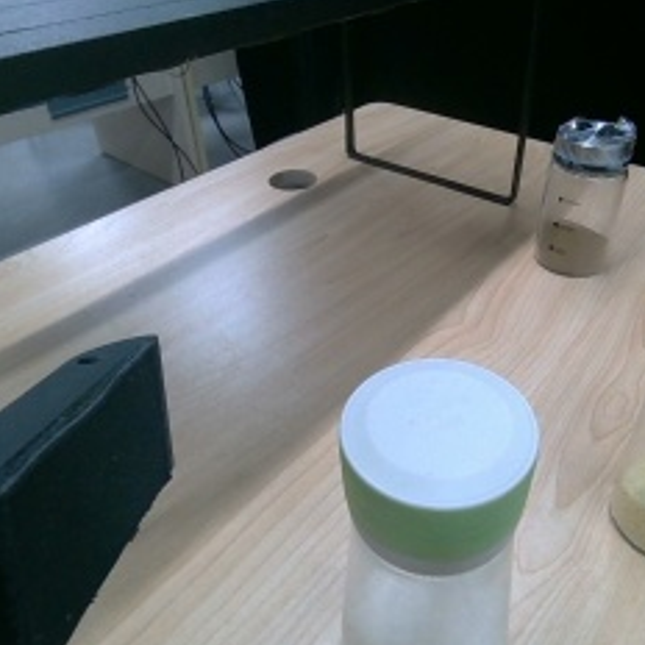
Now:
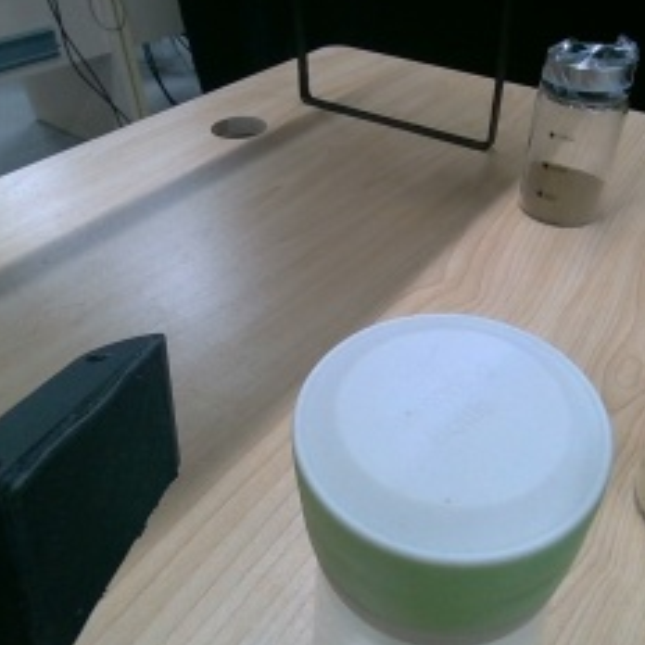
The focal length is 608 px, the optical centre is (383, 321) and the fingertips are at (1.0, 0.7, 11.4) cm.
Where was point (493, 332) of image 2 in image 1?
[472, 373]
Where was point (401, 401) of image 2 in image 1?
[407, 414]
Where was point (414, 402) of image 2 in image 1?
[415, 415]
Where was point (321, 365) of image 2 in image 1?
[359, 389]
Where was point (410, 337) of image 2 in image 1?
[419, 373]
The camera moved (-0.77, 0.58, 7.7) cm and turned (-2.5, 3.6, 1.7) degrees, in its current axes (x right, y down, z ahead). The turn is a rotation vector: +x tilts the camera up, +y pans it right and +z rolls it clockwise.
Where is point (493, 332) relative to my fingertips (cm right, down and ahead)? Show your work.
In image 1: (472, 373)
Lens distortion: small
Corrected for the turn = (472, 373) rotated by (2.5, -3.6, -1.7) degrees = (434, 344)
Disparity in x = 434 - 493 = -59 px
Pixels from centre = 434 - 383 = 51 px
Depth = (focal length * move right - pixels from centre * move ahead) / disparity = (608 * (-0.77) - 51 * 7.7) / (-59) = (-468.16 - 392.7) / (-59) = -860.86 / (-59) = 14.6 cm
Right of the camera = (x - centre x) * depth / focal length = (493 - 383) * 14.6 / 608 = 2.6 cm
Down from the camera = (y - centre y) * depth / focal length = (332 - 321) * 14.6 / 608 = 0.3 cm
From the fingertips = (right, down, depth) - fingertips = (2.6, 0.3, 14.6) - (1.0, 0.7, 11.4) = (1.6, -0.4, 3.2) cm
Between the fingers? no
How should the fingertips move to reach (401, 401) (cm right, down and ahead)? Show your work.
In image 1: (407, 414)
Lens distortion: small
Corrected for the turn = (407, 414) rotated by (2.5, -3.6, -1.7) degrees = (371, 387)
Disparity in x = 371 - 401 = -30 px
Pixels from centre = 371 - 383 = -12 px
Depth = (focal length * move right - pixels from centre * move ahead) / disparity = (608 * (-0.77) - (-12) * 7.7) / (-30) = (-468.16 - (-92.4)) / (-30) = -375.76 / (-30) = 12.5 cm
Right of the camera = (x - centre x) * depth / focal length = (401 - 383) * 12.5 / 608 = 0.4 cm
Down from the camera = (y - centre y) * depth / focal length = (401 - 321) * 12.5 / 608 = 1.6 cm
From the fingertips = (right, down, depth) - fingertips = (0.4, 1.6, 12.5) - (1.0, 0.7, 11.4) = (-0.6, 0.9, 1.1) cm
Between the fingers? maybe
